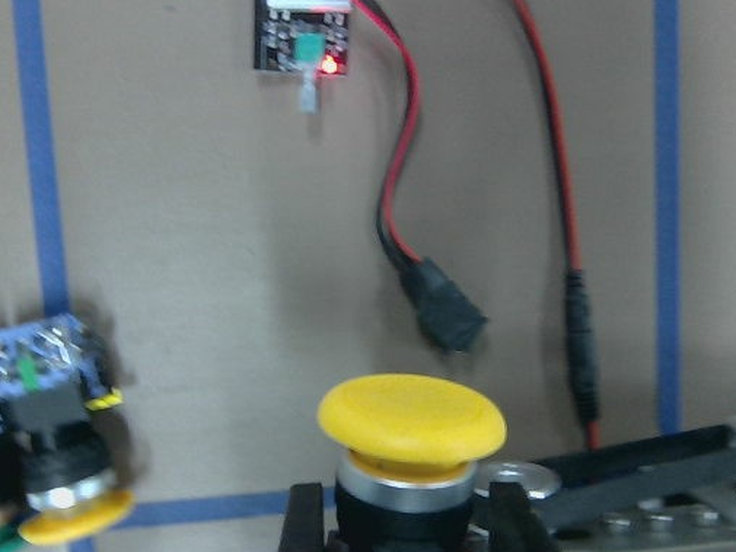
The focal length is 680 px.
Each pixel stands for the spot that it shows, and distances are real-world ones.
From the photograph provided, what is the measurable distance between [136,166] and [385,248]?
3.92 inches

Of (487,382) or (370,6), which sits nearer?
(370,6)

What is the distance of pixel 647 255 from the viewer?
0.28 m

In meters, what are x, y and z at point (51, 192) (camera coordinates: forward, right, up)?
(0.252, -0.119, 0.031)

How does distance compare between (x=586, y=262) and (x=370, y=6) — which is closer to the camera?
(x=370, y=6)

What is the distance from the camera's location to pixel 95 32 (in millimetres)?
248

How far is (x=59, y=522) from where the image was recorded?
231 mm

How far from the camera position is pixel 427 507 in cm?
13.5

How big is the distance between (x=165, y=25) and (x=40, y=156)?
6.8 centimetres

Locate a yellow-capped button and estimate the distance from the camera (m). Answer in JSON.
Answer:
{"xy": [411, 430], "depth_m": 0.135}

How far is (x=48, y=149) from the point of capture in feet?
0.82

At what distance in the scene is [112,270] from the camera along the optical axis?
10.08 inches

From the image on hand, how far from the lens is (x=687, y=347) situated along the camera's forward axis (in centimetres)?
28.0

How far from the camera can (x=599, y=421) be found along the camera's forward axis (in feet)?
0.91

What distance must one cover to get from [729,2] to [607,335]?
140 millimetres

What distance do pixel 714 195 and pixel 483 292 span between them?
0.10 meters

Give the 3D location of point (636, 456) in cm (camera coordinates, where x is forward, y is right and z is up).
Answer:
(23.2, 9.1, -6.2)
